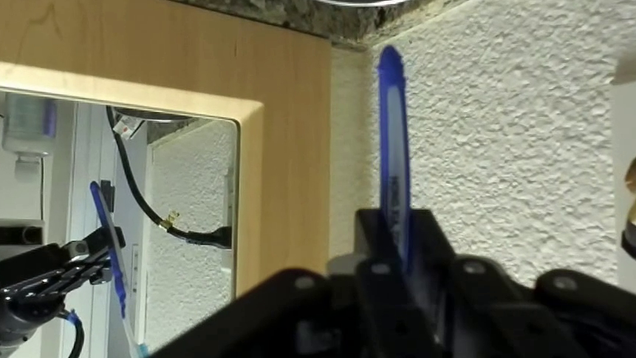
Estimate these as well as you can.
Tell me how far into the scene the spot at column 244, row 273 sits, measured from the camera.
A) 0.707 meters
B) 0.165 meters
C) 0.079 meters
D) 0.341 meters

D

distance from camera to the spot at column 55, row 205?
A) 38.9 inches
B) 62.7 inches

B

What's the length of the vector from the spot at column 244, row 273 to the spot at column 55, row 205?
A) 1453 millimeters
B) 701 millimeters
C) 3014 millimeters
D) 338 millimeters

A

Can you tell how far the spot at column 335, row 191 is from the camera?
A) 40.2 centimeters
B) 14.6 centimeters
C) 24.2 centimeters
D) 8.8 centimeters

A

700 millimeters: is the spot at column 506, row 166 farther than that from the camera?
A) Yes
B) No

B

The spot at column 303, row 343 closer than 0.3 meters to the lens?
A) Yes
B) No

A

